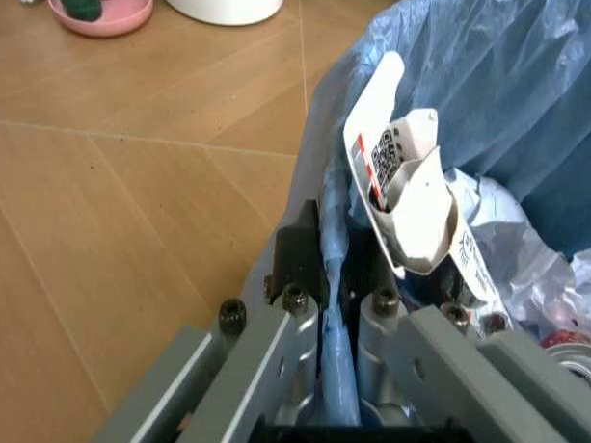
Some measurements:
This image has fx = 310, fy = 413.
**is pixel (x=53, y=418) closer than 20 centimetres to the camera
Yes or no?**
no

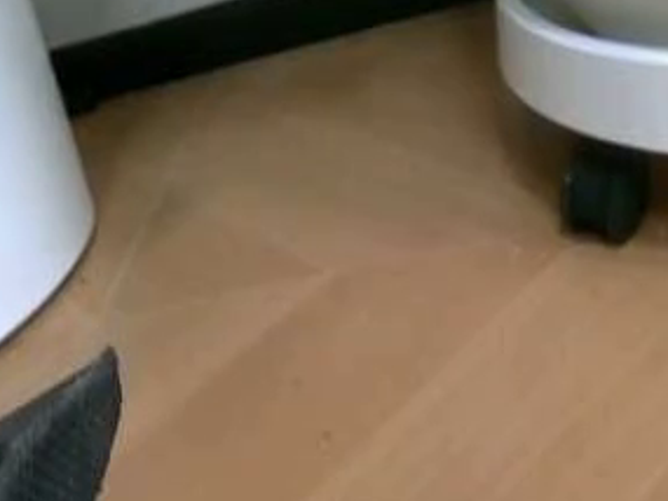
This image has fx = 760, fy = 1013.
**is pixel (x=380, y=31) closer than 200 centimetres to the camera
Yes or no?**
yes

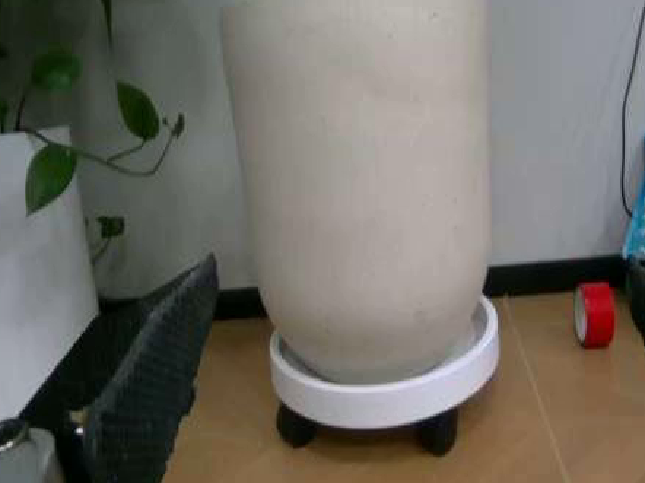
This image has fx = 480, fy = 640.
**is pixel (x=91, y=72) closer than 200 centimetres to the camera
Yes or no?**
yes

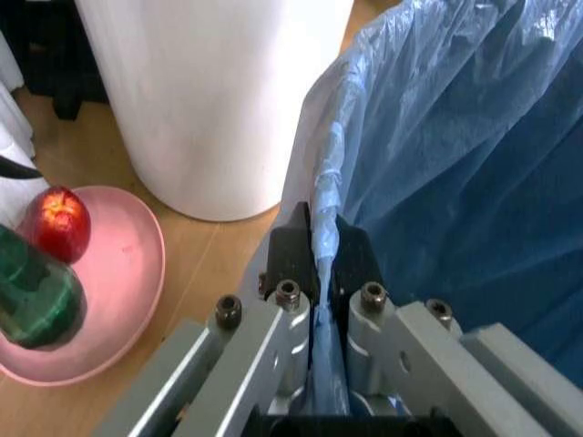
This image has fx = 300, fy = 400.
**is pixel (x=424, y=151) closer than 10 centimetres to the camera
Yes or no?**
no

